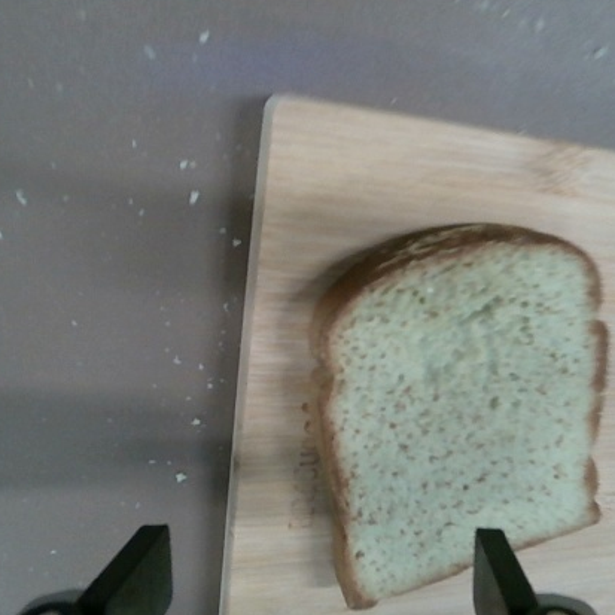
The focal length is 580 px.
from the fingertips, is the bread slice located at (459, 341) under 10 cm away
Yes

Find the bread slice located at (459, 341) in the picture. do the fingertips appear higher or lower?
Lower

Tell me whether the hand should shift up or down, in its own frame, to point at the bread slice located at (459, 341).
Up

